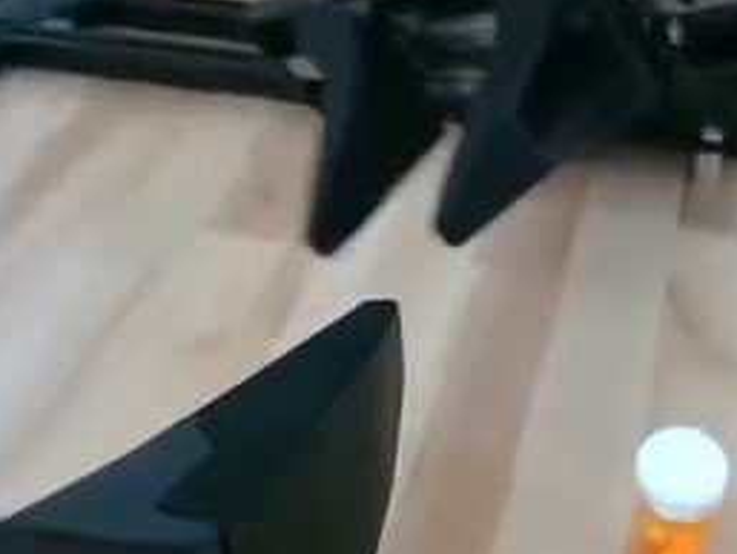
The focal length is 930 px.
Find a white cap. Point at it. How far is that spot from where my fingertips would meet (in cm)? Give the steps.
Where the fingertips would meet: at (588, 338), depth ≈ 11.0 cm
White cap: at (681, 463), depth ≈ 26.8 cm
Forward = object depth − fingertip depth = 26.8 − 11.0 = 15.8 cm
Right of the fingertips ≈ 4.2 cm
Down from the fingertips ≈ 6.4 cm
Distance = √(forward² + right² + down²) = √(15.8² + 4.2² + 6.4²) = 17.6 cm
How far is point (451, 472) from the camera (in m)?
0.337
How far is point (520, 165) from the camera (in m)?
0.238
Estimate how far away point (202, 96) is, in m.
0.531
